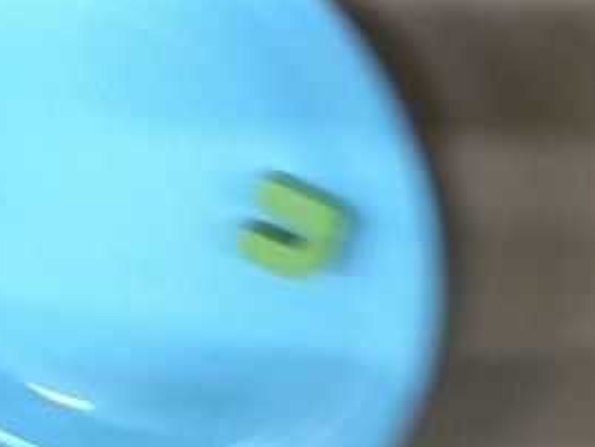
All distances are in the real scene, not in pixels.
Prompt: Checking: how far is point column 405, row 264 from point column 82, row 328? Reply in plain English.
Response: The distance separating point column 405, row 264 and point column 82, row 328 is roughly 3.9 inches.

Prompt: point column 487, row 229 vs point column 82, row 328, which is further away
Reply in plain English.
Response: Between point column 487, row 229 and point column 82, row 328, the one lying at greater depth is point column 82, row 328.

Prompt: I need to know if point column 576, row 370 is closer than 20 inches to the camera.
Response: Yes

